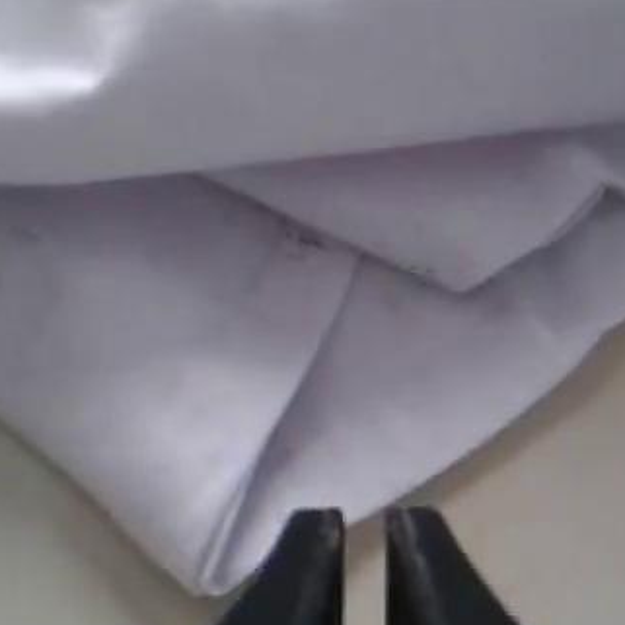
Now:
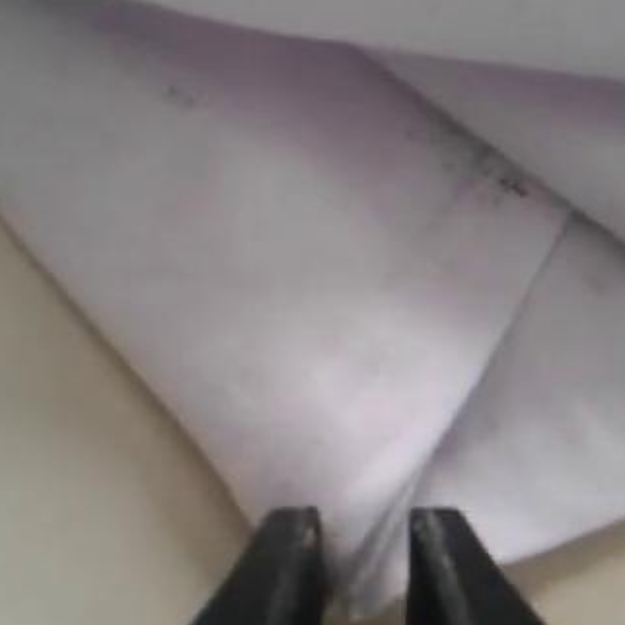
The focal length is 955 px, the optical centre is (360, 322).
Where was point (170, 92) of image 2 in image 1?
[40, 241]
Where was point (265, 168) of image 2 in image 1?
[121, 283]
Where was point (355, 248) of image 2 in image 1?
[197, 329]
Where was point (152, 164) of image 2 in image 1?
[35, 299]
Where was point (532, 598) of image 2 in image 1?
[369, 559]
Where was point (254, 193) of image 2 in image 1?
[114, 304]
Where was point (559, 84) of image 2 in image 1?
[325, 175]
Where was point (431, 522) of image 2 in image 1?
on the gripper
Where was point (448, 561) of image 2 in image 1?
on the gripper
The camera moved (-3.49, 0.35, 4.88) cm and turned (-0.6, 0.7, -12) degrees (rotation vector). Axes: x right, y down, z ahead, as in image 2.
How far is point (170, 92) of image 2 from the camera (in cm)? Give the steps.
In image 1: (40, 241)
Lens distortion: small
Without the rotation = (40, 241) rotated by (0.6, -0.7, 12) degrees = (52, 164)
Parallax in x = 52 - 170 = -118 px
Pixels from centre = 52 - 360 = -308 px
Depth = (focal length * move right - pixels from centre * move ahead) / parallax = (955 * (-3.49) - (-308) * 4.88) / (-118) = (-3332.95 - (-1503.04)) / (-118) = -1829.91 / (-118) = 15.5 cm
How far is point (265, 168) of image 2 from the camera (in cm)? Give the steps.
In image 1: (121, 283)
Lens distortion: small
Without the rotation = (121, 283) rotated by (0.6, -0.7, 12) degrees = (123, 223)
Parallax in x = 123 - 265 = -142 px
Pixels from centre = 123 - 360 = -237 px
Depth = (focal length * move right - pixels from centre * move ahead) / parallax = (955 * (-3.49) - (-237) * 4.88) / (-142) = (-3332.95 - (-1156.56)) / (-142) = -2176.39 / (-142) = 15.3 cm
